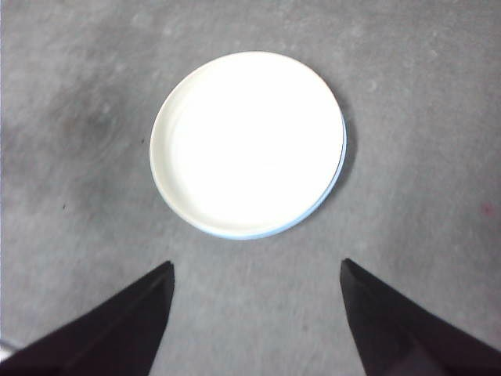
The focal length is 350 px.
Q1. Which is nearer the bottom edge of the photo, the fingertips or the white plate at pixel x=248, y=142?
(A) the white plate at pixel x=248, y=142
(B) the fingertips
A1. B

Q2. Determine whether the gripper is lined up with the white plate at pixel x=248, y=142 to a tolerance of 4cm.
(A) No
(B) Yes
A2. B

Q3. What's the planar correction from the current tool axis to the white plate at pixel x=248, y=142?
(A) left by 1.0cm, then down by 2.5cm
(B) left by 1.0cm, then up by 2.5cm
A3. A

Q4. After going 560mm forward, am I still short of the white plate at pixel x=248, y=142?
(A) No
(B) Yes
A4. A

